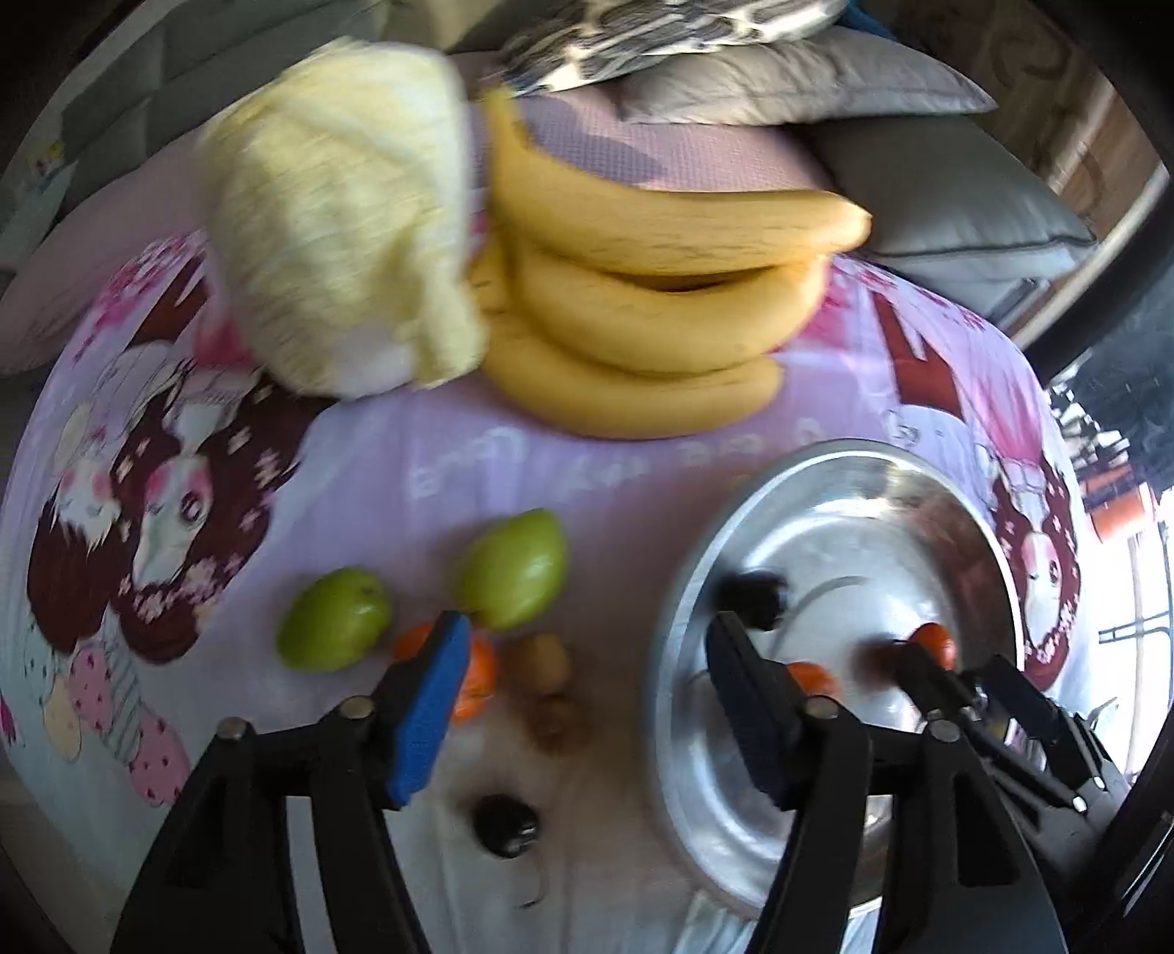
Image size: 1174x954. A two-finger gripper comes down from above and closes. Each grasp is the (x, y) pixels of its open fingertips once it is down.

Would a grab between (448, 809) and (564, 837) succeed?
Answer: Yes

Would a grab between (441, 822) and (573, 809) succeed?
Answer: Yes

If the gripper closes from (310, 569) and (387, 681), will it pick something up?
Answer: Yes

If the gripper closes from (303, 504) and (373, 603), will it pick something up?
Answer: No

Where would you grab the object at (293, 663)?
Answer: [[307, 579], [376, 682]]

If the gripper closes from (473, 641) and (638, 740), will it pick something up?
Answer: No

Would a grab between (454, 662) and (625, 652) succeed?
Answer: No

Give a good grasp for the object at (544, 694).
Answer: [[540, 779], [563, 605]]

